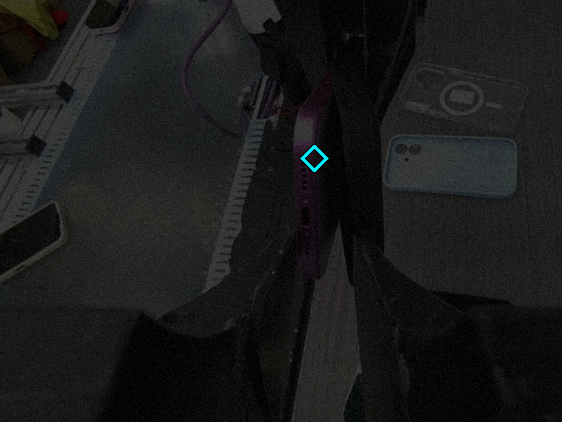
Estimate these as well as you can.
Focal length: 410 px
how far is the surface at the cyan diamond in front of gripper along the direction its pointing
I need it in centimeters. 1.1 cm
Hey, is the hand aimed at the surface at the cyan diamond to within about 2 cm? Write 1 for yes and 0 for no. 0
